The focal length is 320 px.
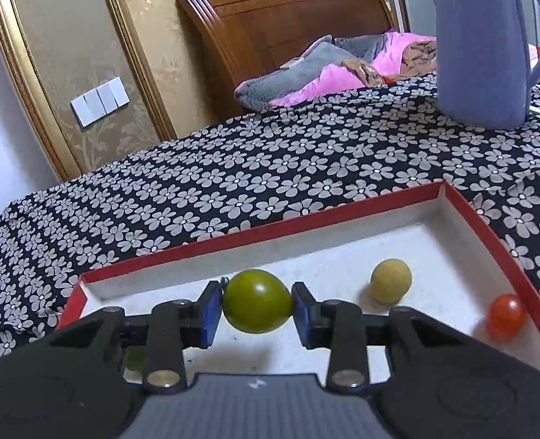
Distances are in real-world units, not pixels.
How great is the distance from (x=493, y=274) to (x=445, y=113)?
0.309 meters

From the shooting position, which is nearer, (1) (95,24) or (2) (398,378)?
(2) (398,378)

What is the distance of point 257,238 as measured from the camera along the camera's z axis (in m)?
0.231

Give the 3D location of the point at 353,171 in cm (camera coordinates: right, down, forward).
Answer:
(8.9, -5.0, 32.3)

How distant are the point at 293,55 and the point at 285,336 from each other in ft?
4.343

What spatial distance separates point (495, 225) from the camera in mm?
211

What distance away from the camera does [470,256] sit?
0.191 metres

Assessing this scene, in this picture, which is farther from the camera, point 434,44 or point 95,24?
point 434,44

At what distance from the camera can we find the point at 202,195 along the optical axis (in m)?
0.360

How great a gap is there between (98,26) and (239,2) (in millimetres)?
584

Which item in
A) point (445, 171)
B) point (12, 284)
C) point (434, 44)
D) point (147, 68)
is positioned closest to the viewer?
point (445, 171)

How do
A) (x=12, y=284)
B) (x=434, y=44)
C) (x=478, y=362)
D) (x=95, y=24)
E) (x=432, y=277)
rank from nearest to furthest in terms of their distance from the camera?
(x=478, y=362) < (x=432, y=277) < (x=12, y=284) < (x=95, y=24) < (x=434, y=44)

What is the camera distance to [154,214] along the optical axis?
0.355 m

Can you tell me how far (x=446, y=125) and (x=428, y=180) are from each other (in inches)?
5.47

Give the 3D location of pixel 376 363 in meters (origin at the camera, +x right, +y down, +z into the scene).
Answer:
(0.062, 0.083, 0.161)

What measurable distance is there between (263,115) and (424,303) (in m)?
0.416

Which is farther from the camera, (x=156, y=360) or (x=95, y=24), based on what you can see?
(x=95, y=24)

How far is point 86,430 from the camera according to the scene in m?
0.041

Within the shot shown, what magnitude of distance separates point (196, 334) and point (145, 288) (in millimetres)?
173

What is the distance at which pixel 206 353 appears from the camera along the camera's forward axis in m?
0.195

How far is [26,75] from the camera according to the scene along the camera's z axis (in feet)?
1.909

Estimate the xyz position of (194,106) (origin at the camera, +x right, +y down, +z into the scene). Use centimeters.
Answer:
(-27.3, -41.4, 107.9)

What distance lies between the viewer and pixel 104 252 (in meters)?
0.318
